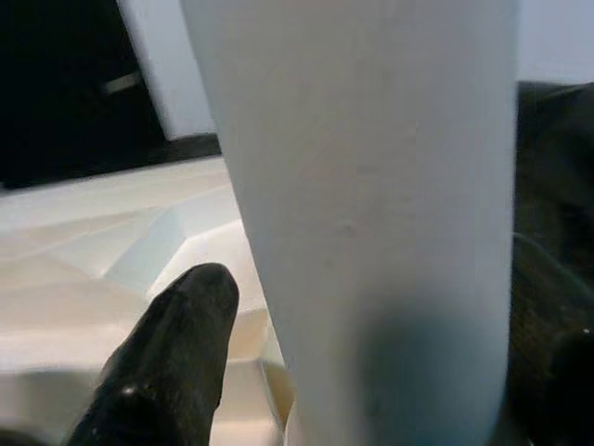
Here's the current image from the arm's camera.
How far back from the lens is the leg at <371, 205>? 5.4 cm
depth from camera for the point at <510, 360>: 6.3 cm
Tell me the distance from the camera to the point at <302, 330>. 6.7 cm
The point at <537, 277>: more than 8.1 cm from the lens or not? no
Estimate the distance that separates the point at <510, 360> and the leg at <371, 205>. 3.7 cm
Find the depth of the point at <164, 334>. 6.5 cm
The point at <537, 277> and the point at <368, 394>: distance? 3.4 cm
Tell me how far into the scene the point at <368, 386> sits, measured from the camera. 6.3 cm
